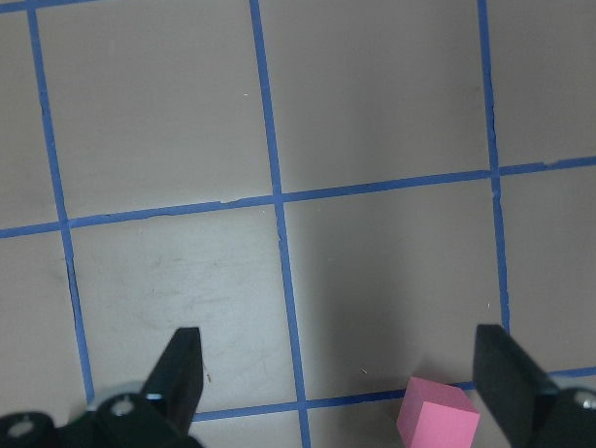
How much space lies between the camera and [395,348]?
1.668ft

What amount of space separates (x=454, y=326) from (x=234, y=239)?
264mm

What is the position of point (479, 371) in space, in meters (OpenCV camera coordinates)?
(0.056, 0.046, 0.140)

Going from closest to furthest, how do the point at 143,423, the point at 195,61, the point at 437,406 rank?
the point at 143,423
the point at 437,406
the point at 195,61

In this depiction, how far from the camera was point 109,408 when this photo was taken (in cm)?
9.7

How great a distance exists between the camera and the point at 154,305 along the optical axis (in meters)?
0.51

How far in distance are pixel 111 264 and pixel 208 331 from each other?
0.13m

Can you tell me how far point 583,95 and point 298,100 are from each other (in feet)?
1.01

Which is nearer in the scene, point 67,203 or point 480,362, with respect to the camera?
point 480,362

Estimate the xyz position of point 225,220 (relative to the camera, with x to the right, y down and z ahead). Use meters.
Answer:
(-0.079, -0.004, 0.500)

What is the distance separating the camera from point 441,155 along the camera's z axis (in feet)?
1.61

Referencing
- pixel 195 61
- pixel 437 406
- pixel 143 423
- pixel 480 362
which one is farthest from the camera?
pixel 195 61

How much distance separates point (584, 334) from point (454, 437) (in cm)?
19.6

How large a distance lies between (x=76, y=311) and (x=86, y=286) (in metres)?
0.03

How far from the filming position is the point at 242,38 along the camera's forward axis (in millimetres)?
484

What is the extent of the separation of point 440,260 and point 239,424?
0.961 ft

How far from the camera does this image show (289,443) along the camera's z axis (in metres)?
0.52

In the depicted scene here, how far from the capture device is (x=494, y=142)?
48.9 cm

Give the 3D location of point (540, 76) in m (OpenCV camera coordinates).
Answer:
(0.260, -0.159, 0.483)

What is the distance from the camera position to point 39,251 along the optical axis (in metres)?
0.51

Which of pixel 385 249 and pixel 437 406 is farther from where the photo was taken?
pixel 385 249

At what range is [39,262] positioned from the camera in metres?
0.51
